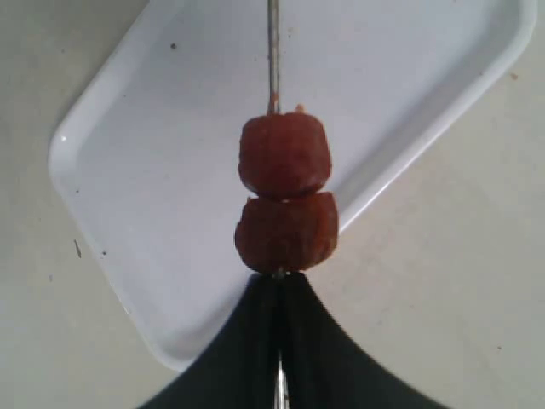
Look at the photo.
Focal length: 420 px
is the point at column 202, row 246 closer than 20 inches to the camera Yes.
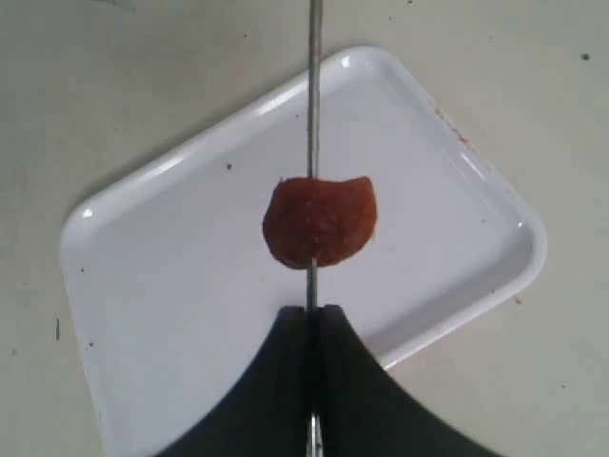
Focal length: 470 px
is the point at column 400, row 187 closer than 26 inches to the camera Yes.
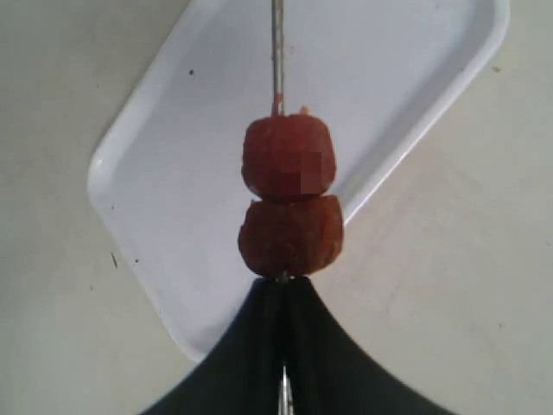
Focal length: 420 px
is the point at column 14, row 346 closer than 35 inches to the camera Yes.
